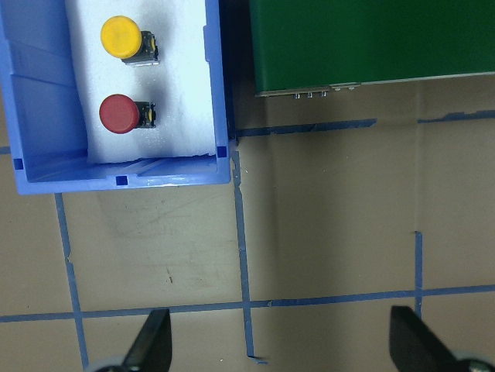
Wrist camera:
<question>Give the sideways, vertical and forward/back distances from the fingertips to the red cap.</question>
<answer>14 centimeters left, 11 centimeters up and 20 centimeters forward in the gripper frame.</answer>
